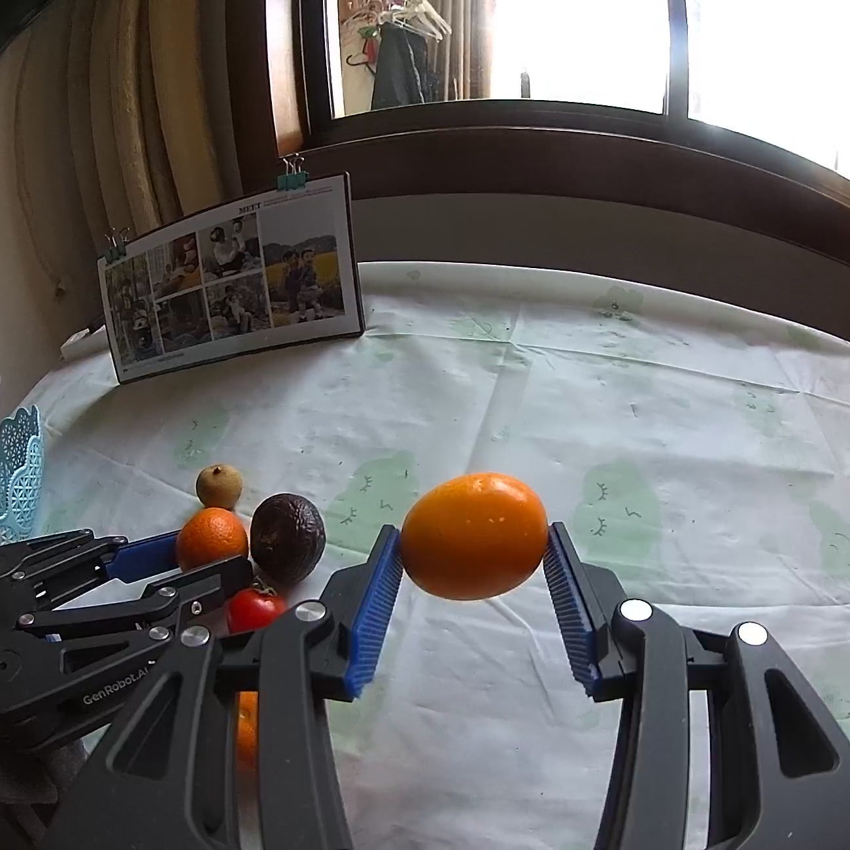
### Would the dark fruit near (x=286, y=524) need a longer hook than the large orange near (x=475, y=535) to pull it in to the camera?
Yes

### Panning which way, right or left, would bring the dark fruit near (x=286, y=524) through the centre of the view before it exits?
Left

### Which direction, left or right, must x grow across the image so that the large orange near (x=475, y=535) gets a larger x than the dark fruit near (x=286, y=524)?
Right

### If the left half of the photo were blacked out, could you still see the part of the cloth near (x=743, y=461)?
Yes

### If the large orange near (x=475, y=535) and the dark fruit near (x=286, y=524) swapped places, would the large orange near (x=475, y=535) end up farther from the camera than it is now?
Yes

